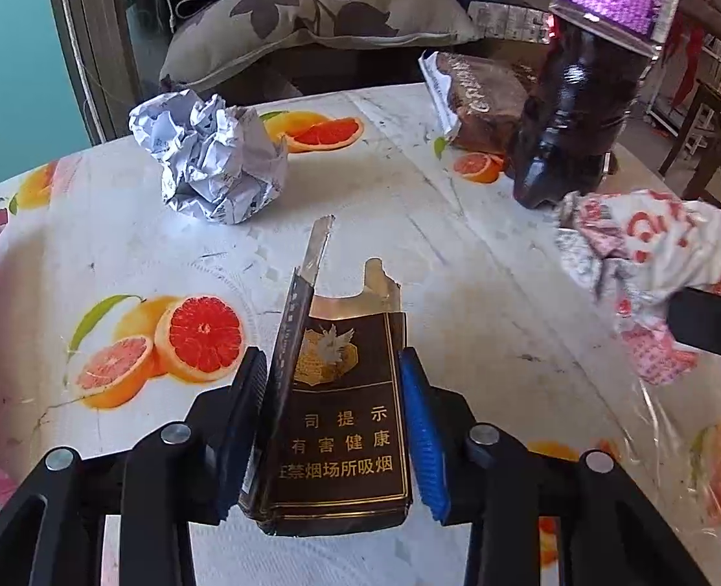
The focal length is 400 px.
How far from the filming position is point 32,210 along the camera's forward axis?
0.601 ft

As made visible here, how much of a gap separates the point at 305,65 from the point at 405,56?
0.536 feet

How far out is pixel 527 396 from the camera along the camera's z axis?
152 millimetres

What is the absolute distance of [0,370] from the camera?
12.5cm

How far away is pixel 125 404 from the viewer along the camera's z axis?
0.430 feet

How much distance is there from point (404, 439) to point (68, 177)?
0.254m

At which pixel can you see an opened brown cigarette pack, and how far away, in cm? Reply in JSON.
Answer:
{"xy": [341, 409], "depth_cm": 10.8}

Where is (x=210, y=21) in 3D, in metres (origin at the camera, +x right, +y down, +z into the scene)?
(-0.216, -0.396, 0.453)

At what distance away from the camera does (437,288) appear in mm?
181

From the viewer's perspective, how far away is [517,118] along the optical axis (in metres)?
0.234

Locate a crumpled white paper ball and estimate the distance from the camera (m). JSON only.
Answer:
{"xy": [214, 166], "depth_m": 0.153}

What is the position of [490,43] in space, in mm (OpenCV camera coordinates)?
(327, -594, 791)

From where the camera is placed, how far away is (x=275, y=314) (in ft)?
0.538

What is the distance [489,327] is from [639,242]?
0.083 meters

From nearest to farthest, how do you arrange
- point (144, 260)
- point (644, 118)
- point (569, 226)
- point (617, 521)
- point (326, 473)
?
point (617, 521), point (326, 473), point (569, 226), point (144, 260), point (644, 118)

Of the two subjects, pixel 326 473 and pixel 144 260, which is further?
pixel 144 260

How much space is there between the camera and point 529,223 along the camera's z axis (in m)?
0.216

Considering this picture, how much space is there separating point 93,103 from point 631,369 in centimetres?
50.7

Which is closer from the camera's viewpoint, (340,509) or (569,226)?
(340,509)
